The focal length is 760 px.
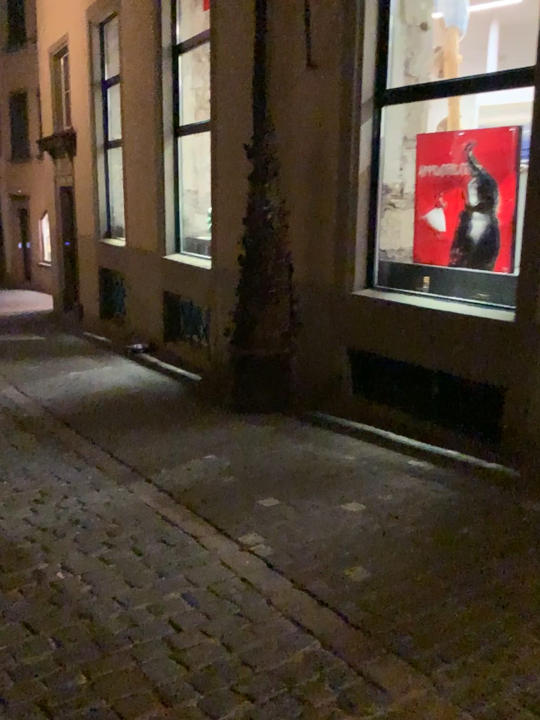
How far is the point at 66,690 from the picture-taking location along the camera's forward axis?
2.31 m

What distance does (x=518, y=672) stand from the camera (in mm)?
2443

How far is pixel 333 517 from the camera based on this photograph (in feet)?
12.2

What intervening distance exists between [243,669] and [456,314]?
2932 mm

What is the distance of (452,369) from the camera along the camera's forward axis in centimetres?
488

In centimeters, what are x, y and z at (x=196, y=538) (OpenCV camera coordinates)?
(-34, 83, 356)

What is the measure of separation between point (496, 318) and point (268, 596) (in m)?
2.42

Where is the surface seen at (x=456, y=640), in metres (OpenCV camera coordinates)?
(0.64, 0.95, 2.63)

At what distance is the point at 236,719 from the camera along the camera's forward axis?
2.22 meters

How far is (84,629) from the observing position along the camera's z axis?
106 inches

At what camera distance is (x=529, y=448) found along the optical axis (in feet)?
14.4

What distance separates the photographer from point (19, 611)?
9.15 feet

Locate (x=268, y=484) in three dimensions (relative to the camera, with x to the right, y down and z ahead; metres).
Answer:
(-0.01, 0.68, 4.20)

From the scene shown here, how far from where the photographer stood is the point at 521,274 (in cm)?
442

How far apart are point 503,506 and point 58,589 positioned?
2.13 metres
